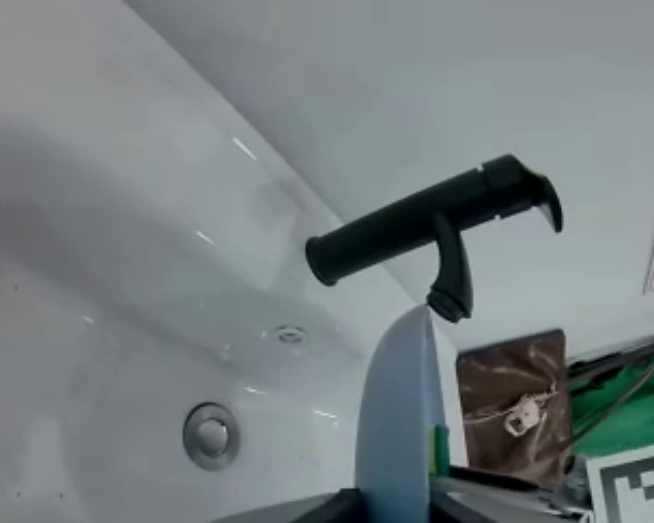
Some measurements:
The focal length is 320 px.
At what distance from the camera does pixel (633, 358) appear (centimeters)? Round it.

Approx. 46 centimeters.

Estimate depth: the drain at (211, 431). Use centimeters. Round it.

Approx. 27 centimeters.

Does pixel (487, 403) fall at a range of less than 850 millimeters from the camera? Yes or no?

Yes.

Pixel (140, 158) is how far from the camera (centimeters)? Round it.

Approx. 19 centimeters.

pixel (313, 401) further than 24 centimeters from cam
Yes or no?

Yes.

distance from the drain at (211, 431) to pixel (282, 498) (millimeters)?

Approx. 108 millimeters.

